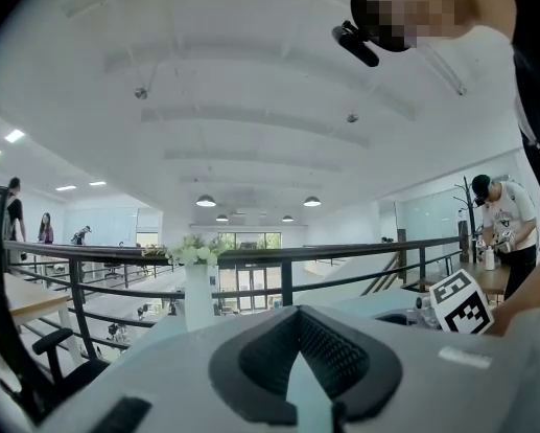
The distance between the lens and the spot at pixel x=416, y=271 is 2.73 m.
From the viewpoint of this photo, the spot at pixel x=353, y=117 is 2.07 m away.
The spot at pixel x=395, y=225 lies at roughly 4.37 m from the camera.
